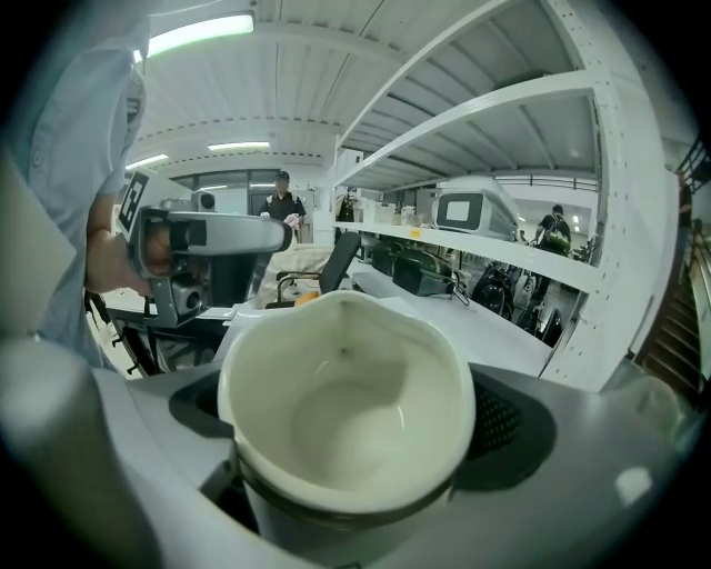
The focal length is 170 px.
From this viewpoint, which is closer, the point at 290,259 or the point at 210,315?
the point at 210,315

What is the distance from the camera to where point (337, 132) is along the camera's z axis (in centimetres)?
255.3

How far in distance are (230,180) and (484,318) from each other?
226.06 inches

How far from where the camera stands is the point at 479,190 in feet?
1.58

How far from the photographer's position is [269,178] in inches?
156.10

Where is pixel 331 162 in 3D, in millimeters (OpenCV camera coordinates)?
(-579, -3273, 4098)

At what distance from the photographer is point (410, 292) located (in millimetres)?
1008

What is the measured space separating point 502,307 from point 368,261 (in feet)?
3.76

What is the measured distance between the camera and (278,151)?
11.374 feet

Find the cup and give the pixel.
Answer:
(347, 407)

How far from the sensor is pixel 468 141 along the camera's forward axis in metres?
0.51

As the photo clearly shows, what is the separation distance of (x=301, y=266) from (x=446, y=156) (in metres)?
1.30

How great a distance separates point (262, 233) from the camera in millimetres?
109

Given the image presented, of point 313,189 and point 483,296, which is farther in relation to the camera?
point 313,189

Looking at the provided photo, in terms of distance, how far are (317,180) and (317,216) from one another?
1067 millimetres

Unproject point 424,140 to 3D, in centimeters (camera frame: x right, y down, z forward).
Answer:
(31.8, -61.5, 57.8)

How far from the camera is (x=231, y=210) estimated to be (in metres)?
3.84

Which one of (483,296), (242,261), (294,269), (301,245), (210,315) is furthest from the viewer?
(301,245)

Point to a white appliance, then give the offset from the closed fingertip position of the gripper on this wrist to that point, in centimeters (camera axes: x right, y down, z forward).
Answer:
(471, 210), offset (45.5, -31.6, 42.1)

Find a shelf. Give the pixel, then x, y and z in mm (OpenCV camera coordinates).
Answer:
[500, 250], at (359, -73, 327)
